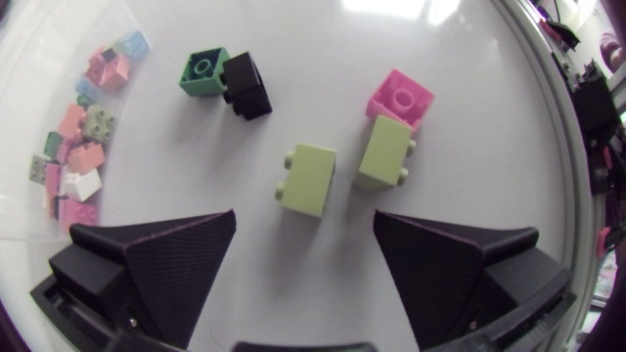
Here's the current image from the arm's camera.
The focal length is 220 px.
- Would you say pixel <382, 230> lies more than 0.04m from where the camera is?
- Yes.
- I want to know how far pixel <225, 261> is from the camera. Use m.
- Estimated at 0.121m.
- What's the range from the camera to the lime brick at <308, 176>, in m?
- That's 0.099m.
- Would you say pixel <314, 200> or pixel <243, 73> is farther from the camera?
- Pixel <243, 73> is the farther one.
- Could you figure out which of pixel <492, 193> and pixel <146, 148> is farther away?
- That would be pixel <146, 148>.
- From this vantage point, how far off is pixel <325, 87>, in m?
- Depth: 0.148m.
